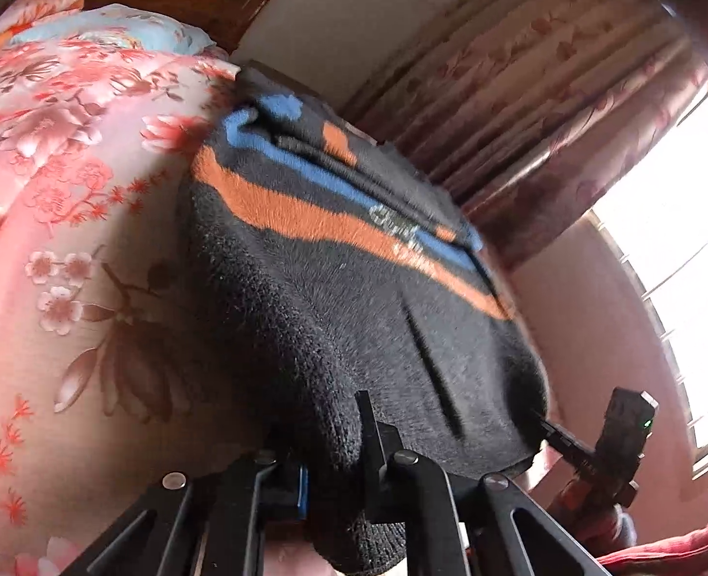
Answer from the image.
Along the viewing direction, how far away is the point at (307, 272)? (in cm) Digits only. -> 17.0
Tell me the distance between the camera and the small black knit sweater at pixel (341, 291). (in cm) Digits only. -> 18.1
How far is the point at (181, 346) from where the picture was taken? (in cm) Digits only. -> 10.7
Identify whichever of the point at (491, 220) and the point at (146, 119) lies farther from the camera. -> point at (491, 220)
Distance between the point at (307, 272) and the small black knit sweater at pixel (341, 291) please
(in cm) Digits only. -> 2.5
